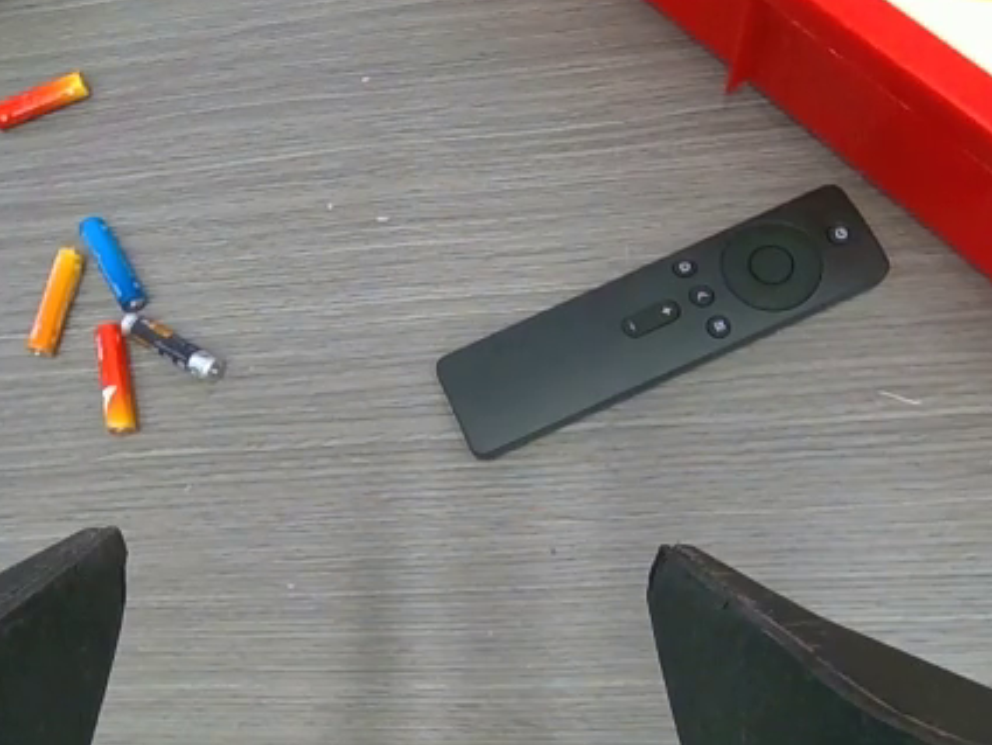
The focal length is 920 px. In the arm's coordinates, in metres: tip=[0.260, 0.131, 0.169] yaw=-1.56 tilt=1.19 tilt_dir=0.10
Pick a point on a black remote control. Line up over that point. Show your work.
Black remote control: pixel (666, 325)
Spot straight below the gripper: (491, 648)
Offset right in the picture ≈ 0.061 m
Offset up in the picture ≈ 0.104 m
Picture right, in the arm's axes = (cos(yaw), sin(yaw)) = (cos(-1.56), sin(-1.56)) = (0.011, -1.000)
Picture up, in the arm's axes = (-sin(yaw), cos(yaw)) = (1.000, 0.011)
Move = offset right × picture right + offset up × picture up = 0.061 × (0.011, -1.000) + 0.104 × (1.000, 0.011) = (0.105, -0.060) m
Target = tip + move = (0.260, 0.131) + (0.105, -0.060) = (0.365, 0.071) m
Length of the move = √(0.105² + (-0.060)²) = 0.121 m
Lined up already (within 0.02 m)? 0.121 ≥ 0.02, so no
